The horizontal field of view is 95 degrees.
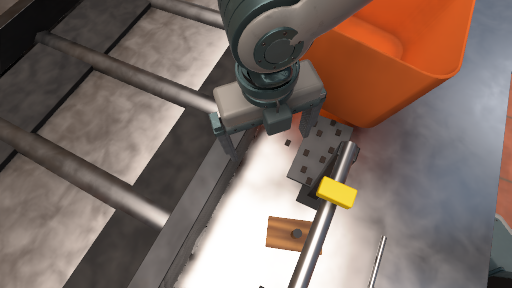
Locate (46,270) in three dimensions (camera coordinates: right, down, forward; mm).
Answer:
(-441, 266, 497)

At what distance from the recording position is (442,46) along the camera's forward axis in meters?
0.43

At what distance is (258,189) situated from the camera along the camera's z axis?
53.7 centimetres

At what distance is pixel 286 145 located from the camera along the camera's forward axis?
0.57 meters

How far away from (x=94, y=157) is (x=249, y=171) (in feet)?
1.29

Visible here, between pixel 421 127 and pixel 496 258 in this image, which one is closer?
pixel 421 127

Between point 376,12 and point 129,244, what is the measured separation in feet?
2.58

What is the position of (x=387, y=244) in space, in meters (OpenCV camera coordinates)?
(0.266, 0.203, 0.477)

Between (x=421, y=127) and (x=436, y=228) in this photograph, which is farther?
(x=421, y=127)

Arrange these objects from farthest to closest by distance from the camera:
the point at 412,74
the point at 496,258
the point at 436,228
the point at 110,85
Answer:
the point at 496,258
the point at 110,85
the point at 436,228
the point at 412,74

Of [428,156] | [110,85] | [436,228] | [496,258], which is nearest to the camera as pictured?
[436,228]

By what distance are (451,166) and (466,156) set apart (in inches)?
1.81

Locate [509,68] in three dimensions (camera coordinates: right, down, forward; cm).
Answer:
(66.9, -19.9, 62.3)

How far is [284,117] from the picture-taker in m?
0.28

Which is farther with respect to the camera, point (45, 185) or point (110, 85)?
point (110, 85)

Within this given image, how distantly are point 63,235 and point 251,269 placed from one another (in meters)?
0.42

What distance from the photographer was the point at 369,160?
1.798 ft

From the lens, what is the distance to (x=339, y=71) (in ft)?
1.35

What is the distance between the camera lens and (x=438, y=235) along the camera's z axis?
1.568 ft

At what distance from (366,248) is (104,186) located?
0.58 metres

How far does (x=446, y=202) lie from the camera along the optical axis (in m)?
0.50

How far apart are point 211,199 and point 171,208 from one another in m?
0.12

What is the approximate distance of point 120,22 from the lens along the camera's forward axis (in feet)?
2.50
